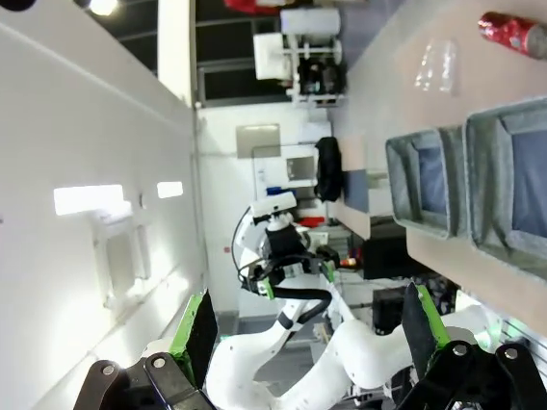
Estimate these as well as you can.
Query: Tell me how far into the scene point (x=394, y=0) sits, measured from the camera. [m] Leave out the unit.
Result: 2.534
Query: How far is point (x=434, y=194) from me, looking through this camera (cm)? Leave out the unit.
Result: 77.5
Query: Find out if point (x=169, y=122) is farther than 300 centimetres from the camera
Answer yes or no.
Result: Yes.
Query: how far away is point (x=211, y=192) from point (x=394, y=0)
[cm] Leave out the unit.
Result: 408.5
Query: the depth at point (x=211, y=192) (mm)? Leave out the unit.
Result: 5724
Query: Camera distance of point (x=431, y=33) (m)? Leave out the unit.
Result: 0.688
